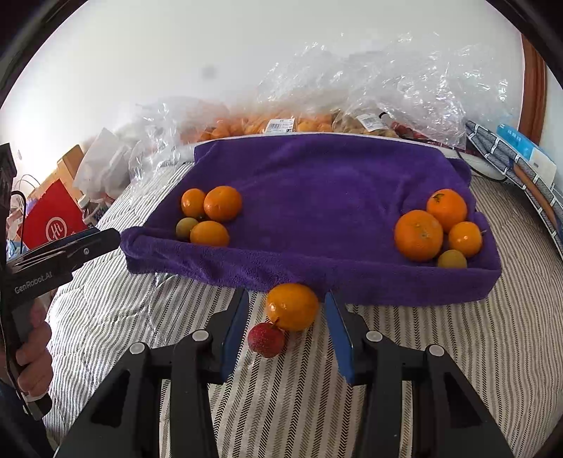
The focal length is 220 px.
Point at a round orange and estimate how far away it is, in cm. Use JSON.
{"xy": [223, 201], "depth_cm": 20.7}
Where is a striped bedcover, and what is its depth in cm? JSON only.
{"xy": [290, 404], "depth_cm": 10.7}
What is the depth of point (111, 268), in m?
0.209
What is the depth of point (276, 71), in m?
0.324
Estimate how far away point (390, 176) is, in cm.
23.3
